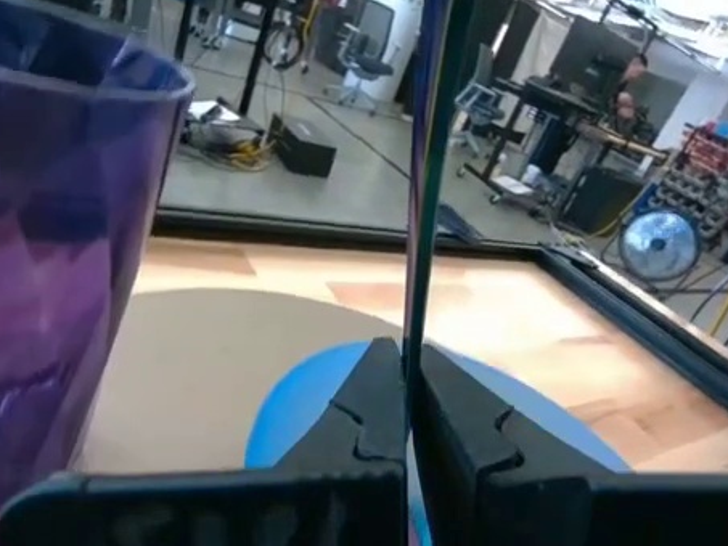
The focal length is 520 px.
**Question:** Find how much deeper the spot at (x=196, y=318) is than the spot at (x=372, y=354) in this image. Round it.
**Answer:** 0.21 metres.

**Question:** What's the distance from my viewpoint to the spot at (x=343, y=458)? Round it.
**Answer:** About 0.06 metres from the camera.

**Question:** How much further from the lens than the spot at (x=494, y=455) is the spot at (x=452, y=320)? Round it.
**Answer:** Around 0.40 metres deeper.

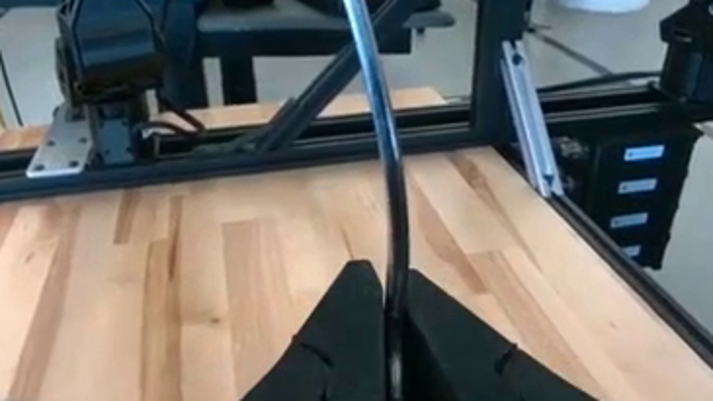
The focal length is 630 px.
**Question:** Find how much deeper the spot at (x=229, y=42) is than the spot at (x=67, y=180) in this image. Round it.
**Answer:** 0.27 metres.

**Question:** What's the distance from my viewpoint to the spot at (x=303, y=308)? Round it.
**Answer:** About 0.41 metres from the camera.

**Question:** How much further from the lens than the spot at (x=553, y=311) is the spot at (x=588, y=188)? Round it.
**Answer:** Around 0.25 metres deeper.

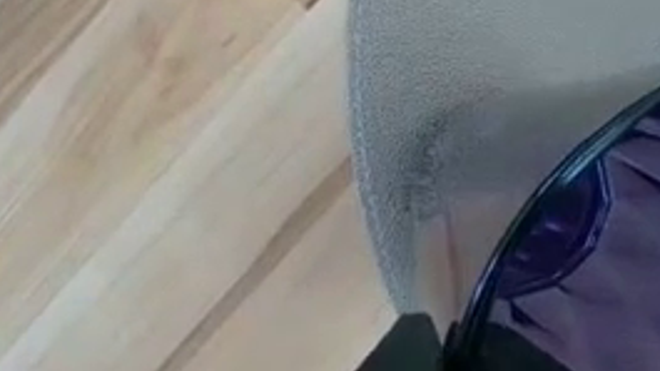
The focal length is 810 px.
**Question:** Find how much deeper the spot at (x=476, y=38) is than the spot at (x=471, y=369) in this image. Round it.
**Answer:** 0.12 metres.

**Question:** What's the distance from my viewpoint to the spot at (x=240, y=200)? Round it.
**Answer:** About 0.22 metres from the camera.

